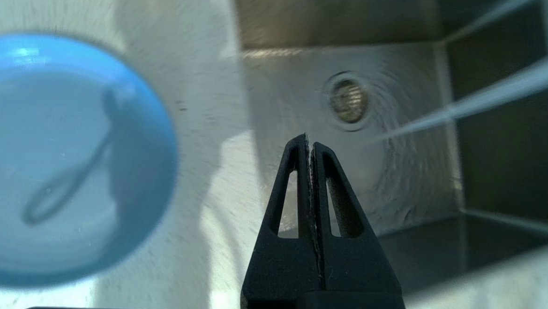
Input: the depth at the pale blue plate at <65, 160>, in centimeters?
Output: 25.2 centimeters
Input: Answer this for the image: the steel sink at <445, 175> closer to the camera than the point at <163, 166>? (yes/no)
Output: No
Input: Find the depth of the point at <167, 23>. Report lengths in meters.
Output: 0.294 meters
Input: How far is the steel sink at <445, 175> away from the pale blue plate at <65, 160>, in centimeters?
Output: 68.7 centimeters
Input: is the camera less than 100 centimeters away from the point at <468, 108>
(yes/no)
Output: Yes
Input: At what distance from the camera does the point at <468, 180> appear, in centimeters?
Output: 63.4 centimeters
